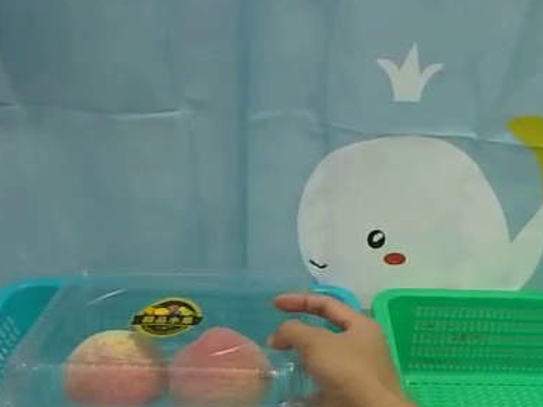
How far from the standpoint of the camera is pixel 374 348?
423mm

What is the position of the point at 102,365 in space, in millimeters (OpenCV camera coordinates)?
(-122, 130, 469)

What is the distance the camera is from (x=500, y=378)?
68.0 cm

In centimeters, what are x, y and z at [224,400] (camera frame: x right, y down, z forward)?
(-3.5, 15.8, 46.1)

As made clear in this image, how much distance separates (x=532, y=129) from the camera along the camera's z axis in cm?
58.4

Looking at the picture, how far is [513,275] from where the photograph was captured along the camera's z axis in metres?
0.663

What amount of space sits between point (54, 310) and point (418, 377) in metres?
0.375

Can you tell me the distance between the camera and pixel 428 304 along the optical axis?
25.91 inches

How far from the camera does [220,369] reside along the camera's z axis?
467mm

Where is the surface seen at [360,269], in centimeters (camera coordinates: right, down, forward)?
(9.0, 7.4, 65.9)

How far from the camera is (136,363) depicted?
473mm

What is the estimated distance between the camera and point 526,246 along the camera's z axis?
64.5 centimetres

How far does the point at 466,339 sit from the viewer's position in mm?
673
